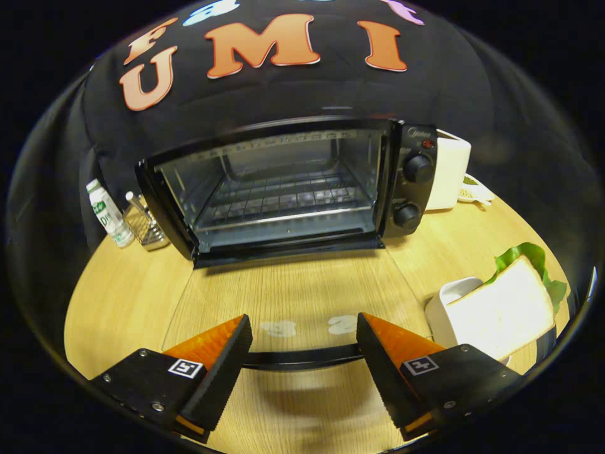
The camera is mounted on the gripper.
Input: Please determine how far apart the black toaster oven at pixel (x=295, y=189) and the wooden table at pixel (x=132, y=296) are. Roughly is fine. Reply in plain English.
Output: Going straight from the black toaster oven at pixel (x=295, y=189) to the wooden table at pixel (x=132, y=296) covers 36 cm.
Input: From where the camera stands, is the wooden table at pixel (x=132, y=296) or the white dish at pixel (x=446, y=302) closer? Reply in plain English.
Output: Weighing the wooden table at pixel (x=132, y=296) against the white dish at pixel (x=446, y=302) for camera distance, the nearer is the white dish.
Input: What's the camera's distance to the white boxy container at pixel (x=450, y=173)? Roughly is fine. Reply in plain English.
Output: Seen from the camera, the white boxy container at pixel (x=450, y=173) lies at a depth of 27 cm.
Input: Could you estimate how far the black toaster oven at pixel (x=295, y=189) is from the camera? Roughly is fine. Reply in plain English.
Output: The distance from the camera to the black toaster oven at pixel (x=295, y=189) comes out to 35 cm.
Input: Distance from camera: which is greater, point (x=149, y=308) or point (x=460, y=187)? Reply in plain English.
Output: Of the two, point (x=149, y=308) and point (x=460, y=187), the farther is point (x=460, y=187).
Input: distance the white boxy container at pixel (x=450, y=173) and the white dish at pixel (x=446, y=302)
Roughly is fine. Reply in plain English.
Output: A string stretched from the white boxy container at pixel (x=450, y=173) to the white dish at pixel (x=446, y=302) would measure 24 cm.
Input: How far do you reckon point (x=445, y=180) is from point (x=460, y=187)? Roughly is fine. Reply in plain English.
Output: The actual distance between point (x=445, y=180) and point (x=460, y=187) is close to 5 cm.
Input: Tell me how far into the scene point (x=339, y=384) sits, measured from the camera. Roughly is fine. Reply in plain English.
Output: Measured from the camera, point (x=339, y=384) is 14 cm away.
